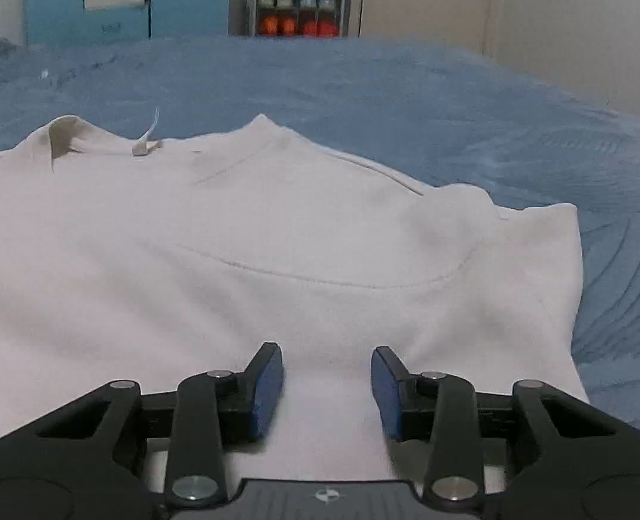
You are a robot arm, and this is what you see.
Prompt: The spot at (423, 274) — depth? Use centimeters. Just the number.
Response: 17.4

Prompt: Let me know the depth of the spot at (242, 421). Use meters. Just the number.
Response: 0.088

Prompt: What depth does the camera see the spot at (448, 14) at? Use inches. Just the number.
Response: 93.7

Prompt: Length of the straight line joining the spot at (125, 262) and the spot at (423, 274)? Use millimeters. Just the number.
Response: 121

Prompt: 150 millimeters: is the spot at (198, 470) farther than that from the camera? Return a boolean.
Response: false

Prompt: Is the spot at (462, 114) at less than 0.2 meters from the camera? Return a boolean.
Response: false

